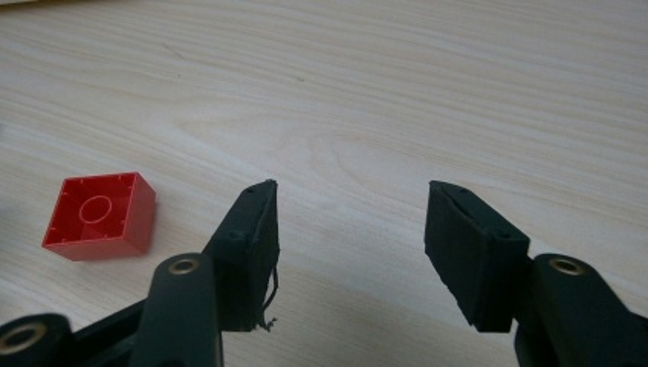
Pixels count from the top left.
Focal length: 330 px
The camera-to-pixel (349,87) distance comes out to 204 mm.
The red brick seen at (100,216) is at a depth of 143 mm.
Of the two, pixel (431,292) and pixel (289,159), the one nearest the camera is pixel (431,292).
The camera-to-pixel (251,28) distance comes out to 233 mm.
